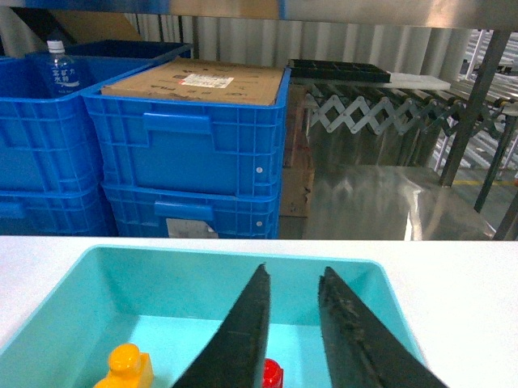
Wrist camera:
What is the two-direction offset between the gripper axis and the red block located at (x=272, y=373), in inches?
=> You'd move 0.1 in left and 7.1 in down.
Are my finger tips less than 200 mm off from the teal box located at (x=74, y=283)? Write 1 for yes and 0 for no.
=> 0
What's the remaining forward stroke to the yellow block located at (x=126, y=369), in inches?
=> 3.4 in more.
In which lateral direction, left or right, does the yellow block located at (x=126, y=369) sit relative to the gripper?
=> I'd say left.
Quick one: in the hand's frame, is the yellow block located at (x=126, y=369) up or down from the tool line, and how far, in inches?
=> You'd move 7.4 in down.
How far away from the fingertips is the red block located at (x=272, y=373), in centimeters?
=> It measures 19.8 cm.
